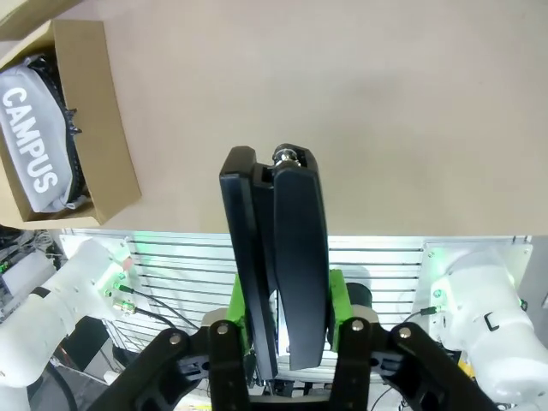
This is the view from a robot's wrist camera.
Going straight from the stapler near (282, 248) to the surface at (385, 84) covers 23.9 cm.
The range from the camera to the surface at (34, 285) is 171.3 cm.
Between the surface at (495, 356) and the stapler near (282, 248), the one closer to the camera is the stapler near (282, 248).
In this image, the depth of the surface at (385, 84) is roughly 26.8 cm.
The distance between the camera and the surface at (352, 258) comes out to 51.5 cm.
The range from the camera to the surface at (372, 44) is 25.4 cm.
